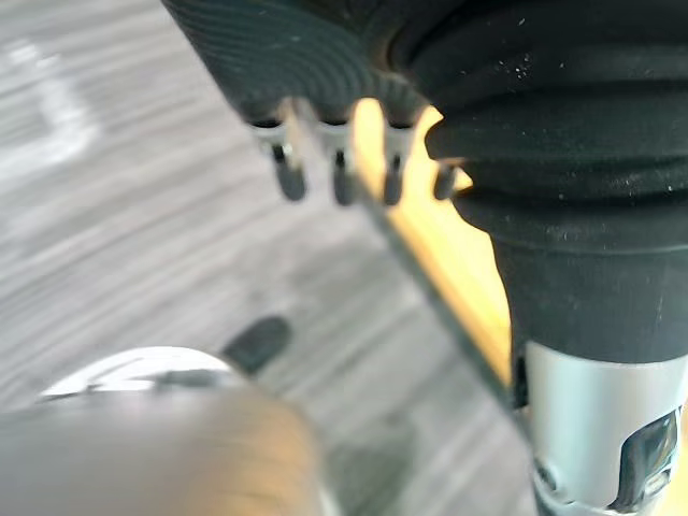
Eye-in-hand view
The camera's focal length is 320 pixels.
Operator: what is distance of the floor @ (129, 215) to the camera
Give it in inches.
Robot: Somewhere near 19.4 in.
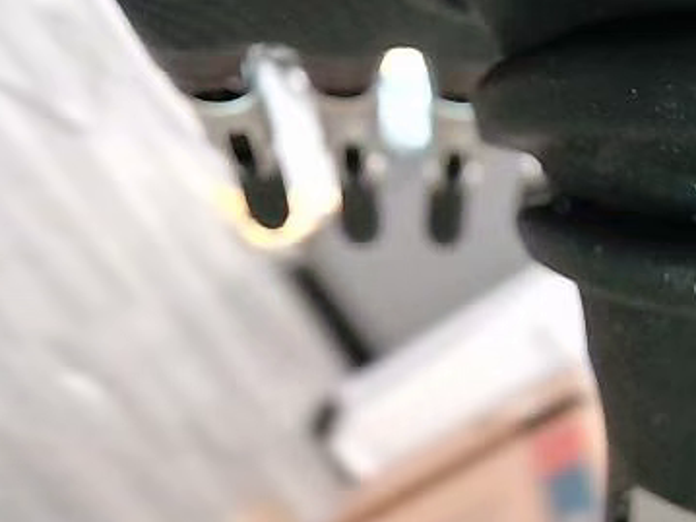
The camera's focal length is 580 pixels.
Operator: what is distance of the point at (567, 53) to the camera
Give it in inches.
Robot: Somewhere near 2.4 in.
